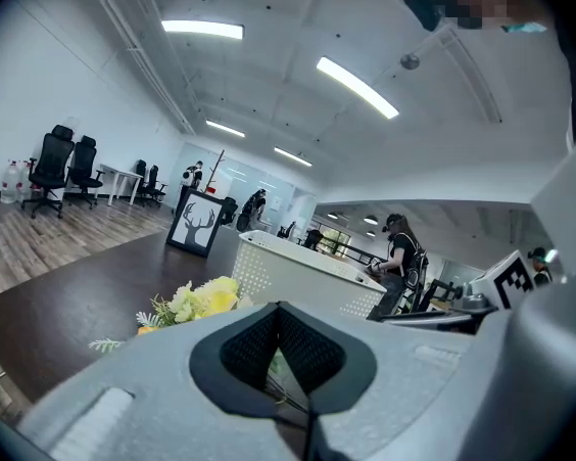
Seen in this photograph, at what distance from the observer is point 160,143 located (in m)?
3.329

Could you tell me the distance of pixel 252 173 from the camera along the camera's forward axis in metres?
4.872

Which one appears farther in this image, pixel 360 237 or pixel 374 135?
pixel 360 237

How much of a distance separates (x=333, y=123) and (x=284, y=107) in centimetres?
126.9

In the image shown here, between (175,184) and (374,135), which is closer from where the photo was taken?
(374,135)

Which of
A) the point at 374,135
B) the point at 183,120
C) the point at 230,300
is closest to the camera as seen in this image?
the point at 230,300

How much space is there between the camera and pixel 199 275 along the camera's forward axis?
13.97 inches

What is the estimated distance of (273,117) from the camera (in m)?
3.707

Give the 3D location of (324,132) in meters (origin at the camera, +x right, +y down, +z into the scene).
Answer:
(0.981, -2.583, 3.632)

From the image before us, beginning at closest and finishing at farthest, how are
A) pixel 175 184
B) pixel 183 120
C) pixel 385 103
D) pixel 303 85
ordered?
pixel 385 103 → pixel 303 85 → pixel 183 120 → pixel 175 184

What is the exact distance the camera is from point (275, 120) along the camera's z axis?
3.806m

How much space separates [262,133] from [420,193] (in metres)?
4.777

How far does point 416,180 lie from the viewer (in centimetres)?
228.9

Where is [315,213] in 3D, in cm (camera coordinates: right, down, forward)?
(93.7, -60.0, 528.9)

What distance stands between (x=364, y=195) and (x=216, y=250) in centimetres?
375.8

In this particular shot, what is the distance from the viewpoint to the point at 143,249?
0.320m

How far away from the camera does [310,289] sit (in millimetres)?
308

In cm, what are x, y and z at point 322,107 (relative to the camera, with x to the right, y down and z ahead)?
(79.0, -271.3, 286.1)

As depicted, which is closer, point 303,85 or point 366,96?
point 366,96

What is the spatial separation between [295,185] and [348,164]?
1856mm

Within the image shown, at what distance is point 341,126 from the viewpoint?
3.176 meters

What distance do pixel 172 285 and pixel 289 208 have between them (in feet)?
16.299

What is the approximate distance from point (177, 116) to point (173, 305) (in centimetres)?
540.0
